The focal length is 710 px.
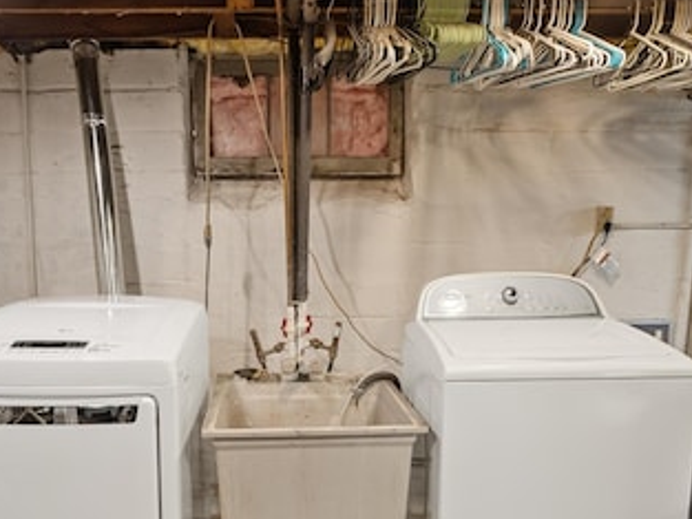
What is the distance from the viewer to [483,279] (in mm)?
2622

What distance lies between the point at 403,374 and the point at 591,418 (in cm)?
76

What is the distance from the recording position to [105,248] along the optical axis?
2587 mm

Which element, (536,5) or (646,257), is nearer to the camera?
(536,5)

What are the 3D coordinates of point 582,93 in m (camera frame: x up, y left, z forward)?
(0.66, -0.94, 2.99)

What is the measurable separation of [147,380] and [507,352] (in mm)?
1015

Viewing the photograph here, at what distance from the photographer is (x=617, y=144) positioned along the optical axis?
9.95 feet

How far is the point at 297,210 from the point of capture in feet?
8.43

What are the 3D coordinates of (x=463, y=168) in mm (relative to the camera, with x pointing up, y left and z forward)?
(363, -474, 2996)

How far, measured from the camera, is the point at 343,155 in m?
2.99

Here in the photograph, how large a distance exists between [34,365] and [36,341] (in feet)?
0.49

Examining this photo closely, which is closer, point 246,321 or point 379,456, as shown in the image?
point 379,456

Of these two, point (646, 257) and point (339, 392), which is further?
point (646, 257)

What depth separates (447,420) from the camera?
6.39 ft

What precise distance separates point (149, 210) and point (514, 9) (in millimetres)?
1557

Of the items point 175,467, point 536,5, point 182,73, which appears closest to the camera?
point 175,467

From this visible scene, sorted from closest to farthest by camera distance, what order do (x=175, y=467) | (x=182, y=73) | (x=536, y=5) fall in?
(x=175, y=467) → (x=536, y=5) → (x=182, y=73)

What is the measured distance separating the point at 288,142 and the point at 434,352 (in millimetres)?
954

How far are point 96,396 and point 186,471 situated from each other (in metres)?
0.40

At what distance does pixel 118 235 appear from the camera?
2668 millimetres

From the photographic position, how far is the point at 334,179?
9.73 ft

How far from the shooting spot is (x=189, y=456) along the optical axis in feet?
6.77

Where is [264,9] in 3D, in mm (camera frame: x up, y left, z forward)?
(839, 283, 2479)
